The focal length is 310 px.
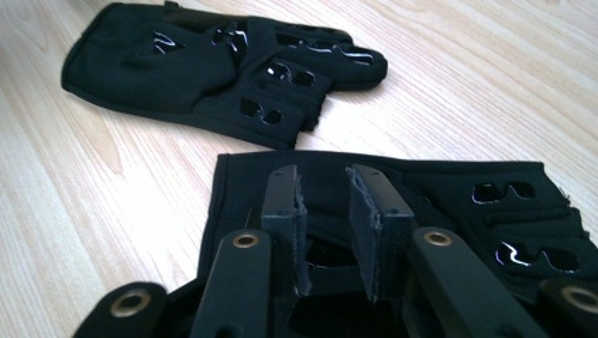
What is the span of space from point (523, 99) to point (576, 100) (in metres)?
0.028

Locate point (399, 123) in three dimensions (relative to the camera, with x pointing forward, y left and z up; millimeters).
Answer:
(187, -62, 28)

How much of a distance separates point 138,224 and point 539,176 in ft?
0.718

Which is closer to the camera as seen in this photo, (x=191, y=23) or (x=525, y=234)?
(x=525, y=234)

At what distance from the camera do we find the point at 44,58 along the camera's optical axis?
0.790ft

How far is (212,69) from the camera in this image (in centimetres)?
19.9

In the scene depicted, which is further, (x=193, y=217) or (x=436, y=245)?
(x=193, y=217)

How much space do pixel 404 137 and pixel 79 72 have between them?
0.222m

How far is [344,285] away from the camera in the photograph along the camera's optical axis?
0.412 ft

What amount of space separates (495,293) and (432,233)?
0.020 metres

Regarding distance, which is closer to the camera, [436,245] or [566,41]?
[436,245]

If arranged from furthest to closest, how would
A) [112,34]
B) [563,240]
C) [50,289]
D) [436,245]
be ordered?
[112,34] → [50,289] → [563,240] → [436,245]

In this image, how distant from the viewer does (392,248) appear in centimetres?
7.5

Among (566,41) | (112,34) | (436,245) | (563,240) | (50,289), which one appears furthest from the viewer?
(112,34)

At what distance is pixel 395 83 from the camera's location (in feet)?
0.652

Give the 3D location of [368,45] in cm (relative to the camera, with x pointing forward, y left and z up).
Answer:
(21.3, -4.9, 8.6)

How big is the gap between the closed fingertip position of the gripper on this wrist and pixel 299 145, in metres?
0.079

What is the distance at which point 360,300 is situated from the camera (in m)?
0.122

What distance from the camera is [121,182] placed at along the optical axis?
7.52 inches

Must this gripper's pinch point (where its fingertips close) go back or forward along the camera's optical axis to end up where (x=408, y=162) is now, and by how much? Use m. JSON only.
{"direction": "forward", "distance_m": 0.057}

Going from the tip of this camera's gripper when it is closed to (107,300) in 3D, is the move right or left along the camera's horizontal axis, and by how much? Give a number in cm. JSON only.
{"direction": "left", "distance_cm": 4.4}

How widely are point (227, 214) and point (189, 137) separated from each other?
65 mm

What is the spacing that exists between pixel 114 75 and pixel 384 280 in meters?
0.215

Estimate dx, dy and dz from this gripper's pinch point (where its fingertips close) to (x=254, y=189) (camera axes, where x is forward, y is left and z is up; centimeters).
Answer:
(5.7, 3.3, -0.5)

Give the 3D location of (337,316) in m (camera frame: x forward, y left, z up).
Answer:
(0.123, -0.016, -0.059)

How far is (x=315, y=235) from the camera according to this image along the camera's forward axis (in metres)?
0.145

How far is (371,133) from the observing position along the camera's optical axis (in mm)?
187
